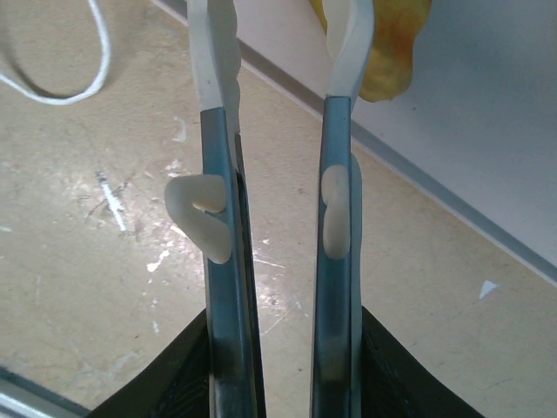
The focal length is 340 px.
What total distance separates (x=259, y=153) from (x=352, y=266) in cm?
13.4

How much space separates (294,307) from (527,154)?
167 mm

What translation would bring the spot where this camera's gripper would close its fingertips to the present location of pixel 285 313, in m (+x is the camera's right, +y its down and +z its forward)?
(0.003, 0.038, 0.128)

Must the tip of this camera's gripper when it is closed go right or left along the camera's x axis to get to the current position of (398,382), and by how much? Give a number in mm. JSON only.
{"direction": "right", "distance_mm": 19}

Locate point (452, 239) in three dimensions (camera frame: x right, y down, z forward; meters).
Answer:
(0.107, 0.020, 0.210)

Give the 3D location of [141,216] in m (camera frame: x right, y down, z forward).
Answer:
(-0.084, 0.006, 0.208)

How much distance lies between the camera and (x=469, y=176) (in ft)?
0.65

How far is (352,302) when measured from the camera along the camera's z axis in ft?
0.24

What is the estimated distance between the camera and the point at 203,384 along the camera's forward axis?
75 mm

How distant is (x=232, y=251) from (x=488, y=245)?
0.640ft

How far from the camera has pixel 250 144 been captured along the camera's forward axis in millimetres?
196

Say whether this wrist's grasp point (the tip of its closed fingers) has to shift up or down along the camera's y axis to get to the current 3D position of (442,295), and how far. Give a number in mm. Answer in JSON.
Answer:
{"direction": "down", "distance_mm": 25}

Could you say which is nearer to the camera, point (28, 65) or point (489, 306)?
point (28, 65)

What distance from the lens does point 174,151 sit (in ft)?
0.65

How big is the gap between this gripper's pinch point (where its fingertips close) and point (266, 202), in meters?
0.12

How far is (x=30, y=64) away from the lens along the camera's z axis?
18.6cm

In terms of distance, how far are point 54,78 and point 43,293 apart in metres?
0.14

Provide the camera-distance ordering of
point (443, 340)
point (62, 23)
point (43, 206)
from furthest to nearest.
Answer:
point (443, 340) → point (43, 206) → point (62, 23)

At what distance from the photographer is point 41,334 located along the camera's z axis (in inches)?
9.07

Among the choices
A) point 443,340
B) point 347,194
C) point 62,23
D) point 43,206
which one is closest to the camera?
point 347,194

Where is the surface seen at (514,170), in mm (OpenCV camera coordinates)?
(138, -21, 197)

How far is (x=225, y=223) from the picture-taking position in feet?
0.26

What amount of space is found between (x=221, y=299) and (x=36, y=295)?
213 mm

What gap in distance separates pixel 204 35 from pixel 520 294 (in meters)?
0.24

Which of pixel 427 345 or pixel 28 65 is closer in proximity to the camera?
pixel 28 65

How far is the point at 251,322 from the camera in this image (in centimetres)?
7.5

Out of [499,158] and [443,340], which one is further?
[443,340]
